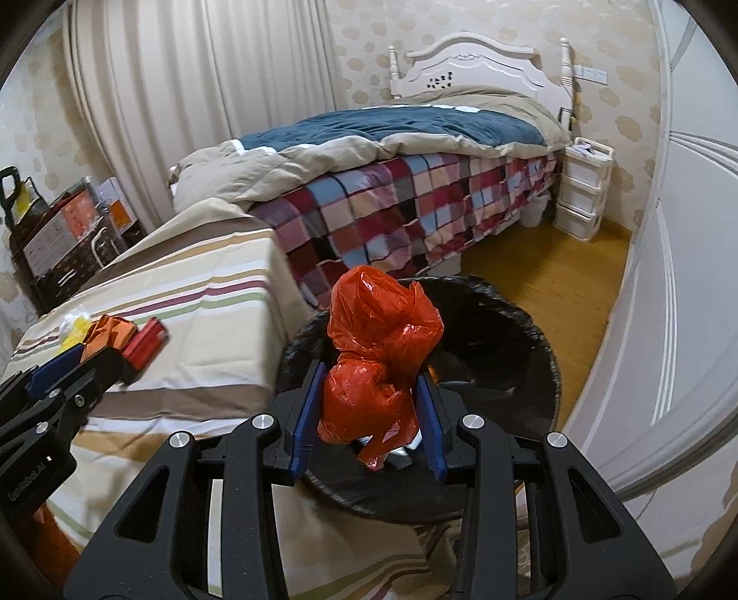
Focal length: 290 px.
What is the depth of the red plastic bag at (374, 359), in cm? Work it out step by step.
True size ≈ 6.4 cm
Edges: (354, 439), (395, 280)
Apparent size = √((395 − 354)² + (439 − 280)²) = 164 px
Distance = focal length × true size / apparent size = 290 × 6.4 / 164 = 11.3 cm
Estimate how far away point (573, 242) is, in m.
1.31
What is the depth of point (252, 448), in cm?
6.3
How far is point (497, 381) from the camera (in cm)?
30.6
